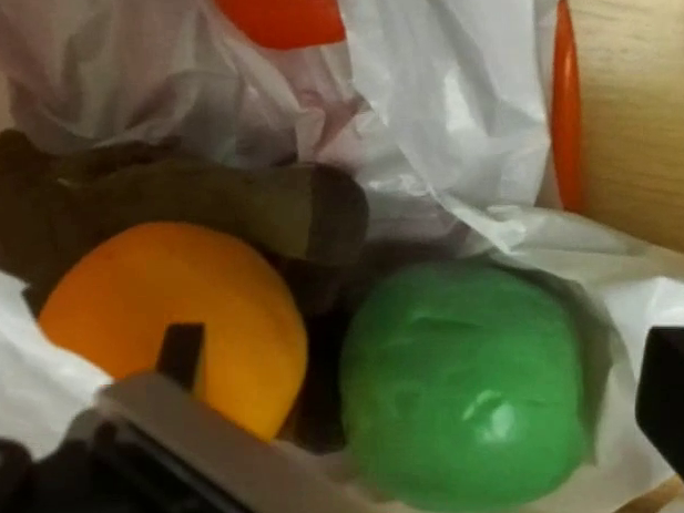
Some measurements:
The Euclidean distance from the green fruit at (463, 399) to the brown stuffed toy at (183, 188) measures 4.0 inches.
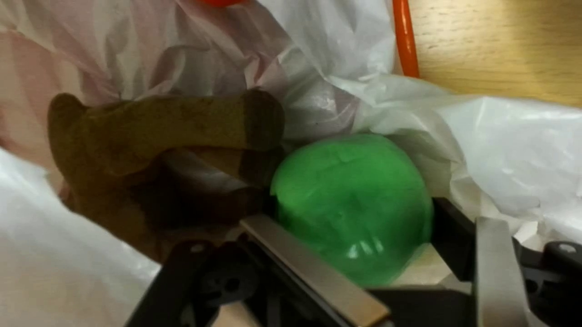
The Euclidean distance from the ball at (350, 195) to the point at (445, 151) measures 1.9 inches.
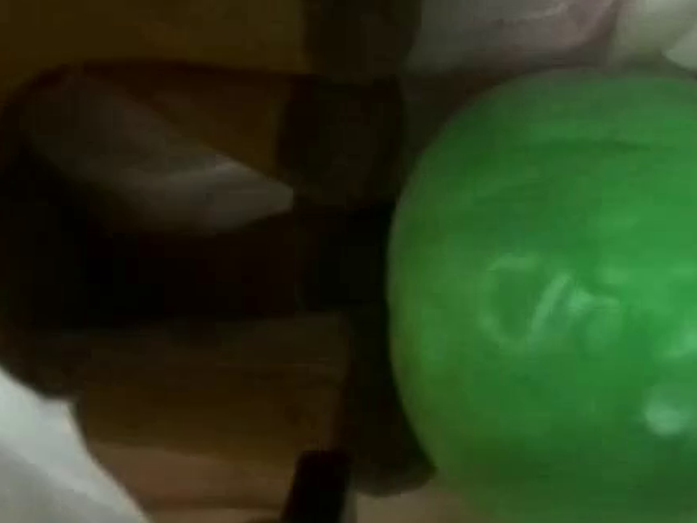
The Euclidean distance from the green fruit at (620, 309) to the point at (45, 129) measures 4.7 inches.
